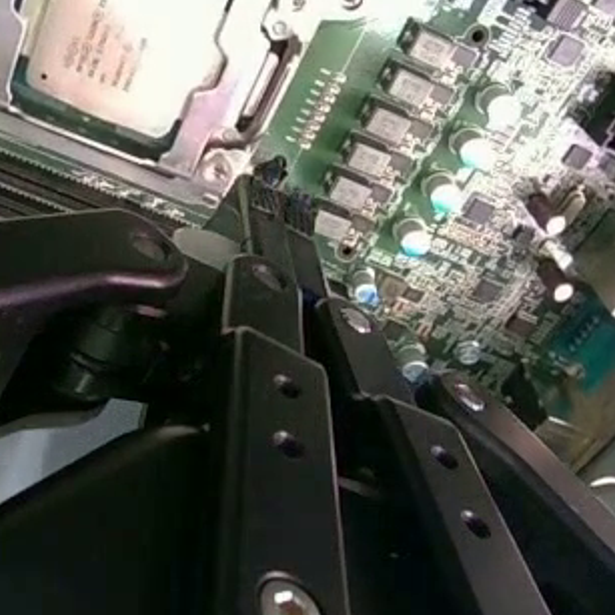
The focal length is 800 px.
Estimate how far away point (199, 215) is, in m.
0.221
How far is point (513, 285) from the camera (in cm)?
22.8
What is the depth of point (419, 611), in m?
0.078
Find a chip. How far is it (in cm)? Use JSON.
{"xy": [115, 53], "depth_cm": 18.9}
